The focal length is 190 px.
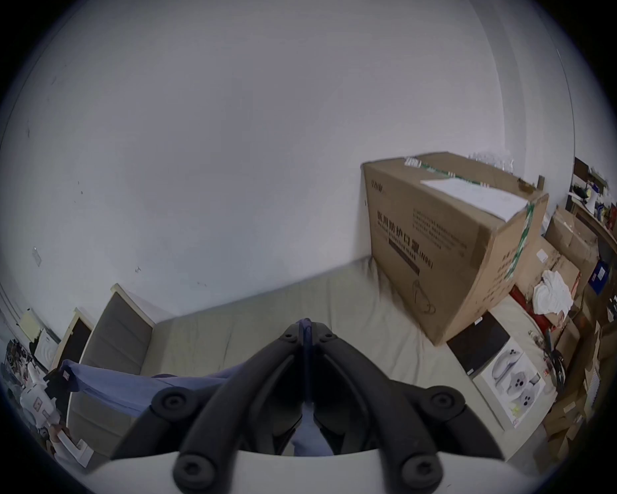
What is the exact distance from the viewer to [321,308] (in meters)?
0.815

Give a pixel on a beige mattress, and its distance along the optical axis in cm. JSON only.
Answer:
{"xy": [263, 319], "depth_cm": 82.8}

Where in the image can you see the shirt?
[143, 387]

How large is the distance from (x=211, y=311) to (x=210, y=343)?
0.216 metres

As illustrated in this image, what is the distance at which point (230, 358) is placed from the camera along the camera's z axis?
68.4 centimetres

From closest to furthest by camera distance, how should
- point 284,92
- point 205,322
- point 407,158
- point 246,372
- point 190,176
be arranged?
point 246,372 < point 284,92 < point 190,176 < point 407,158 < point 205,322

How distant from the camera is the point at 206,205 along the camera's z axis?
69.7 cm

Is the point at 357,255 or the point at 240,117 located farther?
the point at 357,255

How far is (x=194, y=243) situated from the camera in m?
0.772

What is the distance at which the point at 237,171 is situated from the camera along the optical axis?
2.164ft

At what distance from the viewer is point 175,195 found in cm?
63.7

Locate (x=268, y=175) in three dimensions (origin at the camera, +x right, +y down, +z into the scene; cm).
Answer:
(-15.7, -28.1, 69.7)

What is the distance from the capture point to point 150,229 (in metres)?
0.674

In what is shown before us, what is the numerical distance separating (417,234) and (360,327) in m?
0.417

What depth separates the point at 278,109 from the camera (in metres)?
0.565

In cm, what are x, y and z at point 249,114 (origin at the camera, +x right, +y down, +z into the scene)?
(-21.1, -48.1, 55.4)

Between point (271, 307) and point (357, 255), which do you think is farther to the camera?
point (357, 255)

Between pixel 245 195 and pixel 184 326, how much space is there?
0.835 meters

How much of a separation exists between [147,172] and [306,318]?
3.024 feet
